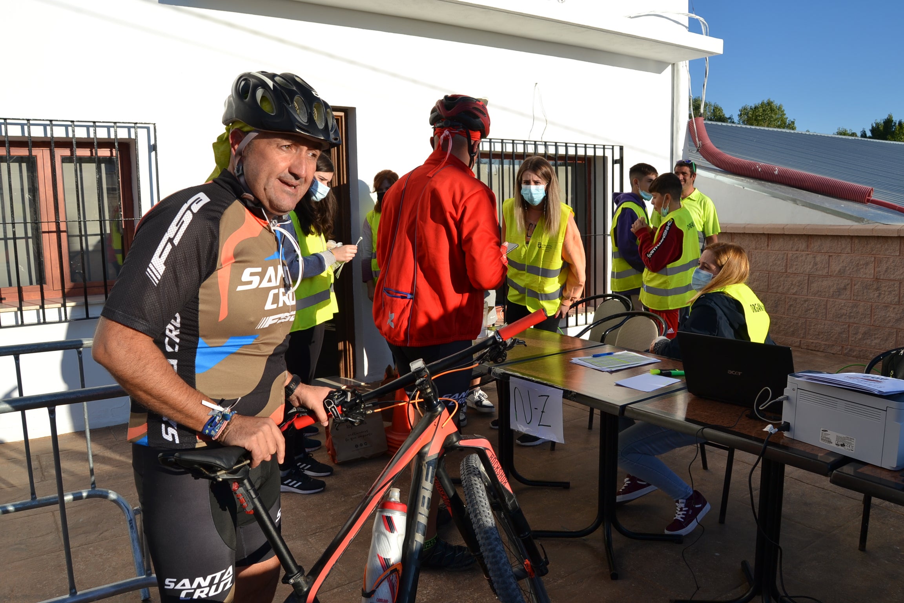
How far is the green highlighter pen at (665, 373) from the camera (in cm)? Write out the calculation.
Edge pixels: (650, 373), (685, 373)
Actual size parallel to the image plane ≈ 16.7 cm
Apparent size = 685 − 650 = 35 px
Focal length ≈ 650 px
Distance from the camera = focal length × actual size ÷ apparent size = 650 × 16.7 ÷ 35 = 310.1 cm
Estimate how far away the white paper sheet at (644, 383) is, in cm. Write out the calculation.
Edge pixels: (615, 382), (680, 380)
Actual size parallel to the image plane ≈ 29.9 cm
Apparent size = √((680 − 615)² + (382 − 380)²) = 65 px
Distance from the camera = focal length × actual size ÷ apparent size = 650 × 29.9 ÷ 65 = 299.0 cm
